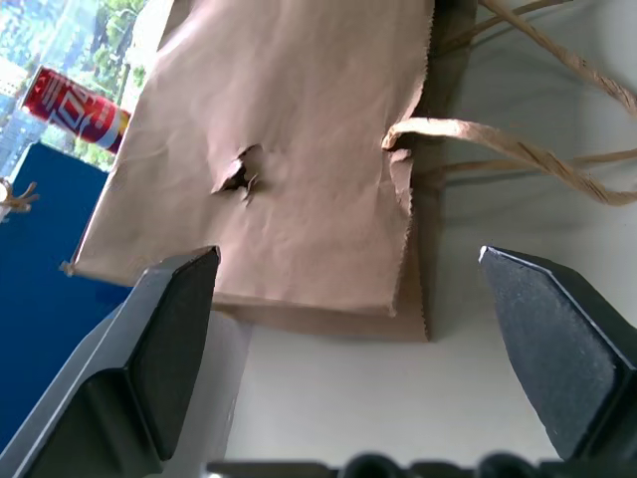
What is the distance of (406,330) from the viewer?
0.432ft

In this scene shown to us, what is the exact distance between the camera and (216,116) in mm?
180

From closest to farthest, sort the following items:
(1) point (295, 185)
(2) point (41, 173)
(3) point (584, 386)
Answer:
(3) point (584, 386)
(1) point (295, 185)
(2) point (41, 173)

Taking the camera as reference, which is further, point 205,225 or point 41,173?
point 41,173

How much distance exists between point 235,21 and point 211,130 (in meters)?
0.06

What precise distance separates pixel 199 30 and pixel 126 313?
185mm

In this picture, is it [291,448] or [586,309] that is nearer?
[586,309]

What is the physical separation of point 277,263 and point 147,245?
0.06 m

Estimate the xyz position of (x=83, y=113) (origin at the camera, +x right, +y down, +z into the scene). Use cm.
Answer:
(-22.0, -11.8, 35.6)

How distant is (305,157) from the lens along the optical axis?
150 mm

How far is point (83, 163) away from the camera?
245mm

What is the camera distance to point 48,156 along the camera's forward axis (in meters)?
0.23

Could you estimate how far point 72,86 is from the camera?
354 mm

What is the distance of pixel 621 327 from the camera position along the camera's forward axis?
0.06 m

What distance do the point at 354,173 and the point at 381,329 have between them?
0.180ft

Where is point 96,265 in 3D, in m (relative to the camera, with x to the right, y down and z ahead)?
(-0.099, 0.011, 0.170)

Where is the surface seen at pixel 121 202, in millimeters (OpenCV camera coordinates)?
(-91, -18, 177)

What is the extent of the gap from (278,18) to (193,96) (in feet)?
0.18

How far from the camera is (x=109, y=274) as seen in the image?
0.529ft

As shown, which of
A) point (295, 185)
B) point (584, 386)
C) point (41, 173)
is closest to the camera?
point (584, 386)

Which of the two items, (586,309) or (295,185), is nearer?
(586,309)

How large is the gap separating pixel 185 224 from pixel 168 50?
0.11 meters

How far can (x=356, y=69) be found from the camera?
0.15m
